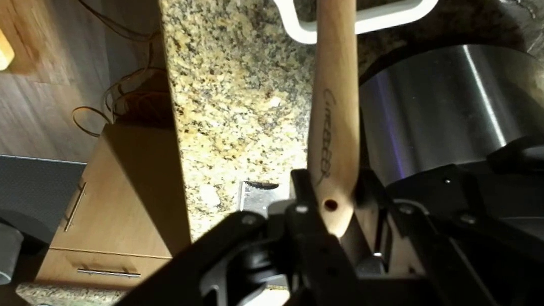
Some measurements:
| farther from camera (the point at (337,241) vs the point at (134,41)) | the point at (134,41) |
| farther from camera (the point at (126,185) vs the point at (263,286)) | the point at (126,185) |
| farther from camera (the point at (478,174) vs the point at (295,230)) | the point at (478,174) |
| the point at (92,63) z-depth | 152.5 centimeters |
